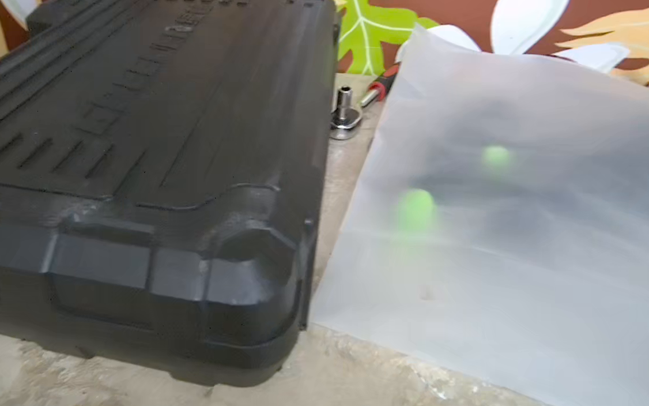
[request] depth from camera for the ratchet at (x=350, y=110)
Use mm.
[reply] 353mm
[request] camera to the back bag at (x=575, y=267) distance pls
Use mm.
[reply] 246mm
[request] distance camera pixel (x=135, y=245)
Use mm.
[reply] 131mm
[request] Is pixel (x=395, y=196) set back farther from the camera than the black tool case at (x=76, y=167)?
[reply] Yep
[request] Which object has the greater depth, pixel (x=99, y=267) or pixel (x=41, y=369)?
[reply] Pixel (x=41, y=369)
[request] Of pixel (x=277, y=130) and pixel (x=457, y=135), which has the smaller depth?
[reply] Pixel (x=277, y=130)
[request] Not the pixel distance, the real one: how far is the ratchet at (x=350, y=110) from the back bag at (x=575, y=267) (mm)?
[reply] 194mm
